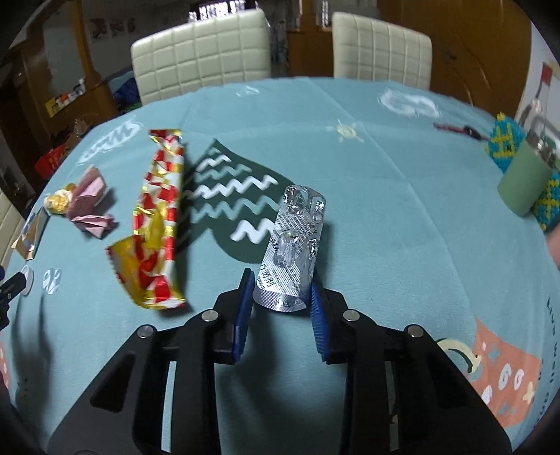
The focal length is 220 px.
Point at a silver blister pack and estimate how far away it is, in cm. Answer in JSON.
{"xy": [291, 245], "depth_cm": 11.7}
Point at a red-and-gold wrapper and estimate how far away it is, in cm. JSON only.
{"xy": [157, 219], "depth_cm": 14.7}
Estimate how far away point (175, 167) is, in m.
0.172
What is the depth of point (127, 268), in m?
0.113
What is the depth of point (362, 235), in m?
0.151
